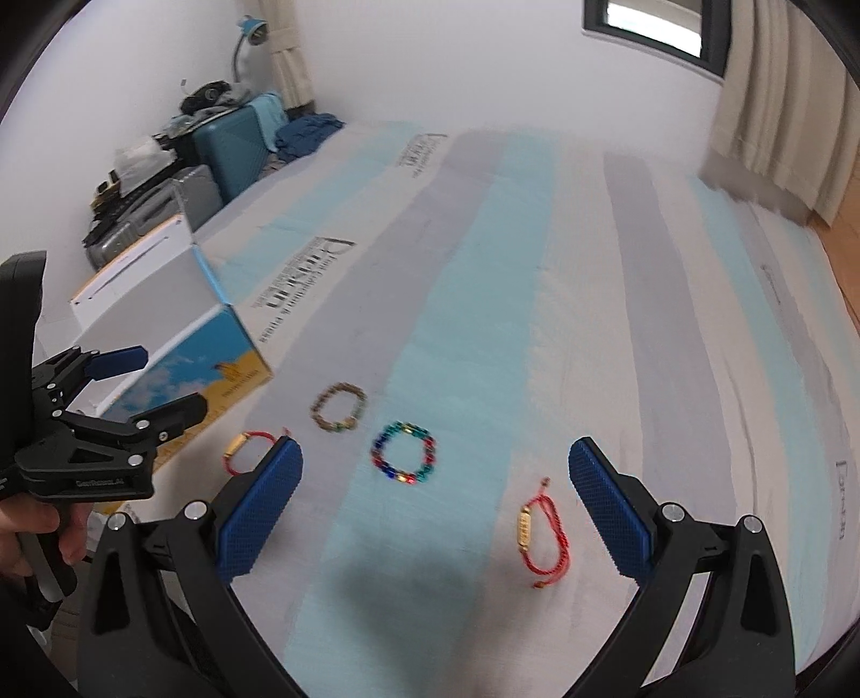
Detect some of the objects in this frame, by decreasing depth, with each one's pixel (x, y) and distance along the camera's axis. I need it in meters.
1. dark blue cloth: [301, 137], 0.906 m
2. light blue towel: [268, 106], 0.806 m
3. teal suitcase: [233, 145], 0.752 m
4. gray suitcase: [199, 197], 0.725 m
5. colorful beaded bracelet: [350, 423], 0.328 m
6. red string bracelet: [237, 443], 0.305 m
7. colorful beaded bracelet: [422, 474], 0.297 m
8. red string bracelet: [546, 503], 0.268 m

